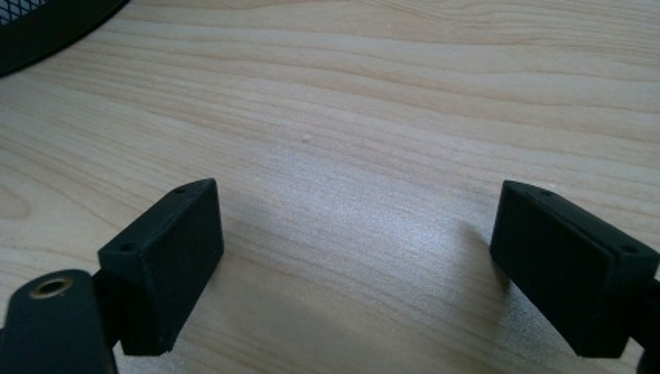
The distance between the lens and the surface at x=298, y=204 is 0.107 metres.
Of the surface at x=290, y=278 and the surface at x=614, y=134, the lower depth value goes to the surface at x=290, y=278.
The vector from the surface at x=614, y=134 to the surface at x=179, y=298 has a length of 0.149 metres.
Going straight from the surface at x=419, y=195 to the surface at x=431, y=264 covers 0.022 metres.
The depth of the surface at x=419, y=195 is 0.109 metres.
From the viewpoint of this photo, the surface at x=431, y=264 is 0.099 metres away.
